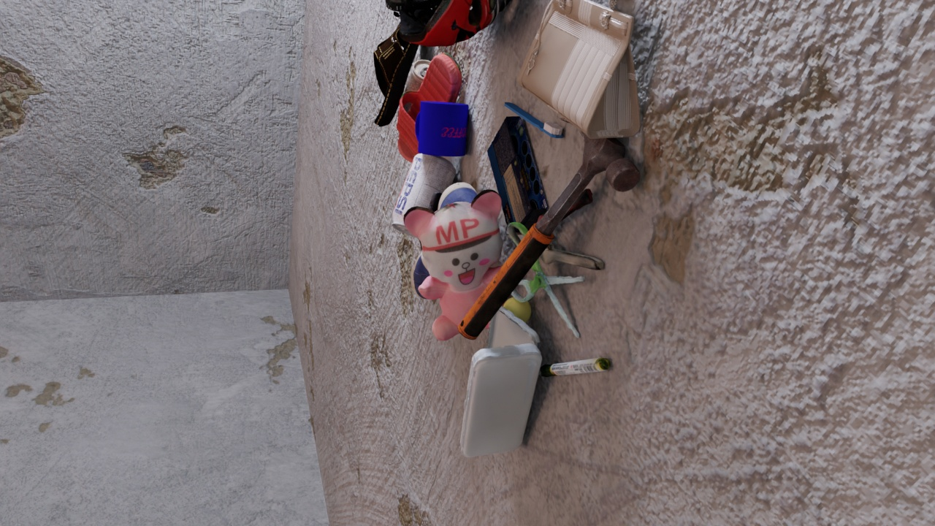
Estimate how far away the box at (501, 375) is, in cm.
93.1
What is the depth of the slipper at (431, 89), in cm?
121.2
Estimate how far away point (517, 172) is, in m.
0.914
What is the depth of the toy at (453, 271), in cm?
95.8
